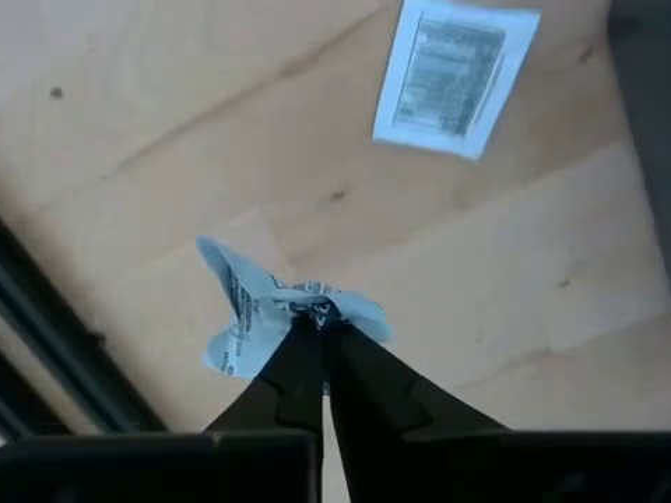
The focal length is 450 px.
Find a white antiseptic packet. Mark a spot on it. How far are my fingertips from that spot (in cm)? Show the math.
Where the fingertips would meet: at (319, 335), depth ≈ 11.0 cm
White antiseptic packet: at (462, 44), depth ≈ 17.3 cm
Ahead = object depth - fingertip depth = 17.3 - 11.0 = 6.3 cm
Right of the fingertips ≈ 6.1 cm
Down from the fingertips ≈ -10.1 cm
Straight-line distance = √(ahead² + right² + down²) = √(6.3² + 6.1² + (-10.1)²) = 13.4 cm
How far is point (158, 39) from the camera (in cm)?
18.0
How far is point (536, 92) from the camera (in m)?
0.180
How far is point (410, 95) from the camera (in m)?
0.182
